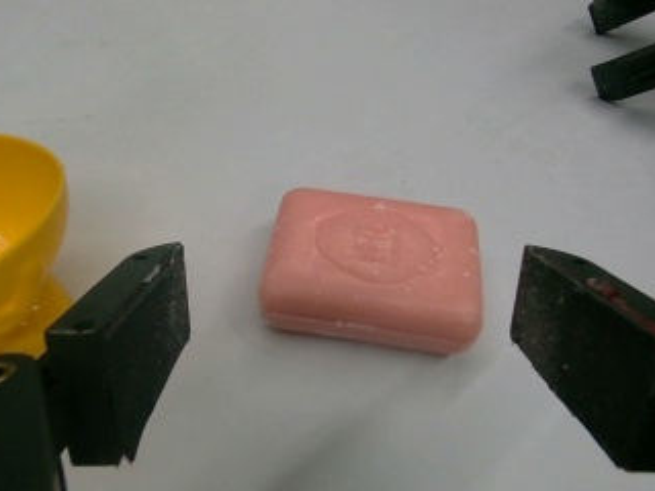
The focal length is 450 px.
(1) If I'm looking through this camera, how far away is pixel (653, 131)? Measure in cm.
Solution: Pixel (653, 131) sits about 25.5 cm away.
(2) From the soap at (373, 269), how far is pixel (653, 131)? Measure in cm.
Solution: About 20.7 cm.
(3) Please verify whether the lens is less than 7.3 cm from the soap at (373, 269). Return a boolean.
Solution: False
